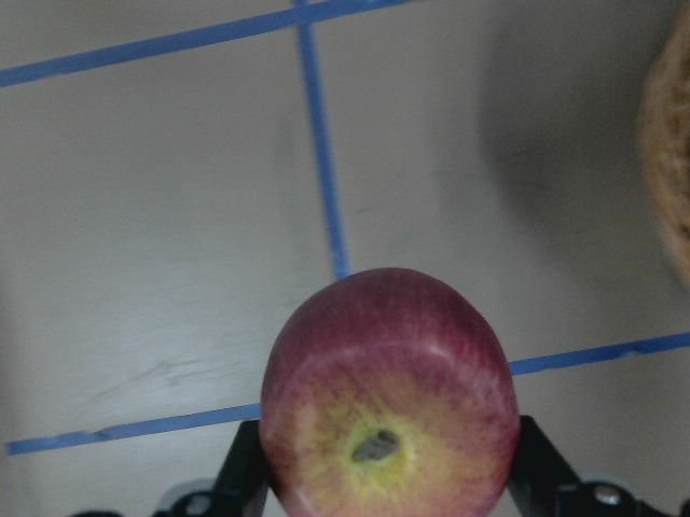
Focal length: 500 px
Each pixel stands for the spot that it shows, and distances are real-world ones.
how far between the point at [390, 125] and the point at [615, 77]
~132 millimetres

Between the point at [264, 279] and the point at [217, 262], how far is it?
~31 millimetres

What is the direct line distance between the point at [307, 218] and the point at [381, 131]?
~68 millimetres

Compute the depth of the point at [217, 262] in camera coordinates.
~312 millimetres

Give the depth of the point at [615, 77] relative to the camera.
~287 millimetres

